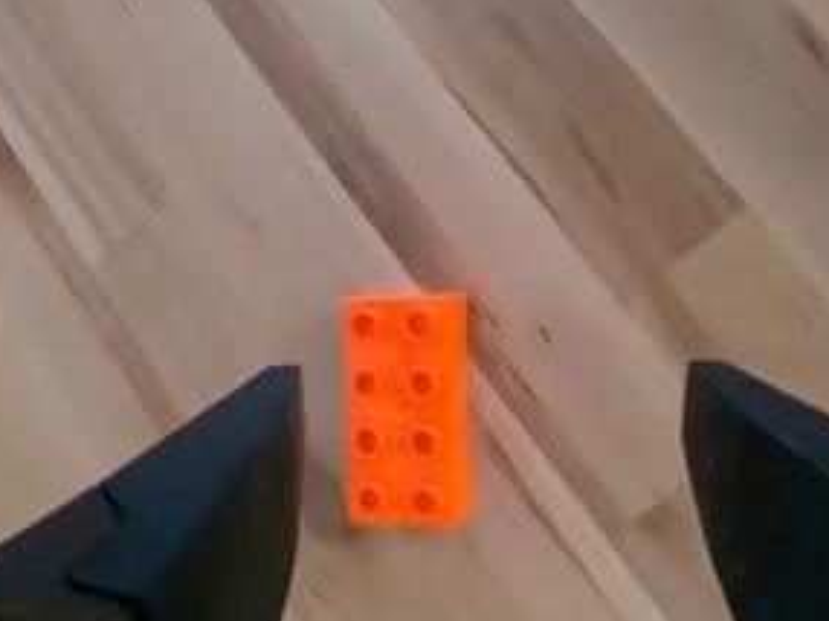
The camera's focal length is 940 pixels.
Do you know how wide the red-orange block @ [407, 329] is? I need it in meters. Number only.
0.03
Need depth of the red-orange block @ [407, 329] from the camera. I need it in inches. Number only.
10
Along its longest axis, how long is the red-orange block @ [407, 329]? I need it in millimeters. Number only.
63
